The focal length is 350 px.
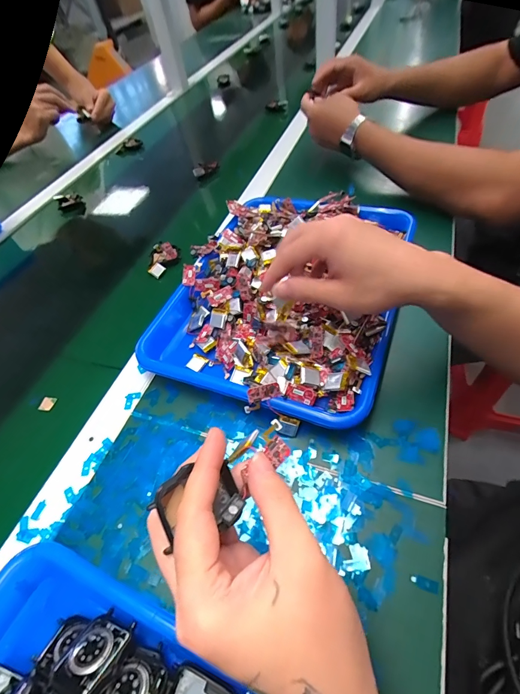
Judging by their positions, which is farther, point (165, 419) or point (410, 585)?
point (165, 419)

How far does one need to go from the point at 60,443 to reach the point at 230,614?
0.416m

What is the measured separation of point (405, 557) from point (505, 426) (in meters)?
0.817

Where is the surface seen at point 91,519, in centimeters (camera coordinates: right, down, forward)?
(-14.5, 14.9, 30.2)

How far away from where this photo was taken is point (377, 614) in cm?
24.1

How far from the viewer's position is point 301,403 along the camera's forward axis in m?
0.316

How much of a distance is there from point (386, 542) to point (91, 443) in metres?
0.281

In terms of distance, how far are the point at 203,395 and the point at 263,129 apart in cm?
82.7

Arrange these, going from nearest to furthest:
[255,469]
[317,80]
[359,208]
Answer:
1. [255,469]
2. [359,208]
3. [317,80]

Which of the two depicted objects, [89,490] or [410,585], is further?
[89,490]

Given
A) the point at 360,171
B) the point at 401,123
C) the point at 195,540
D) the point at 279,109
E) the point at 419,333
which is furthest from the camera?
the point at 279,109

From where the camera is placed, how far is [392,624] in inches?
9.30

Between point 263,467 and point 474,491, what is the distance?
0.361m

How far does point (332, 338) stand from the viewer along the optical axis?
1.141 feet

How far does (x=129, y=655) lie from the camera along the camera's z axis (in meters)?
0.222

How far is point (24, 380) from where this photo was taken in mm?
864

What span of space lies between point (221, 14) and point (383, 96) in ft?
6.200

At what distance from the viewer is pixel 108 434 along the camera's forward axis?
350 millimetres

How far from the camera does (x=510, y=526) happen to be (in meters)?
0.366

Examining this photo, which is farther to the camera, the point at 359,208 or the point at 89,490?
the point at 359,208

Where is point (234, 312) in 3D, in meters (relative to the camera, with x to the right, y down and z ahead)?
(-0.029, -0.039, 0.399)

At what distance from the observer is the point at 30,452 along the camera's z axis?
0.449 metres

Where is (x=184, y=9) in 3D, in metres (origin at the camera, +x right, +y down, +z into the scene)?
(-0.397, -1.784, 1.850)
